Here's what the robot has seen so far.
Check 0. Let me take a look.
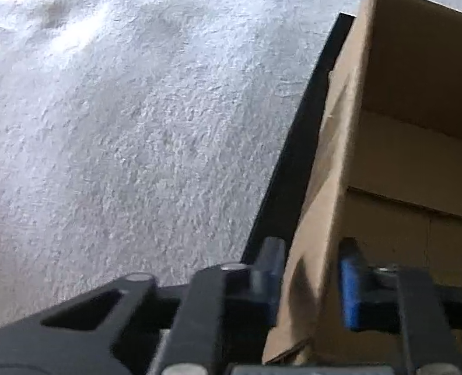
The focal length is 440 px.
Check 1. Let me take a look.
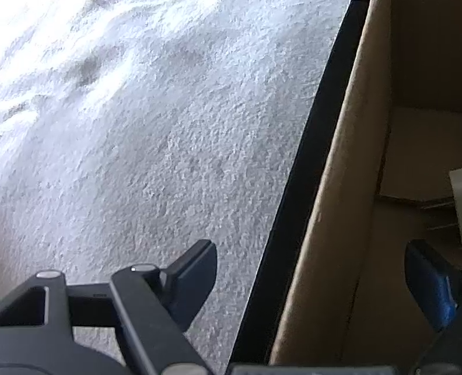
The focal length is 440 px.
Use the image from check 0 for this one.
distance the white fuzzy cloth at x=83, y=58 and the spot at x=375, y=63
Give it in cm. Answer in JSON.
{"answer_cm": 20.8}
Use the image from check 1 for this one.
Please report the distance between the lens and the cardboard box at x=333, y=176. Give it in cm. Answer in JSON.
{"answer_cm": 11.4}
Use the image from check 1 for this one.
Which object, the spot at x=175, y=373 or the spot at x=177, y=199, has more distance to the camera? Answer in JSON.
{"answer": "spot at x=177, y=199"}
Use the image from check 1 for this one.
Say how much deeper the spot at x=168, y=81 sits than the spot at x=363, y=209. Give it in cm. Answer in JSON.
{"answer_cm": 15.5}
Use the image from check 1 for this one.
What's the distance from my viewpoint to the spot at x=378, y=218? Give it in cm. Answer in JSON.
{"answer_cm": 19.2}
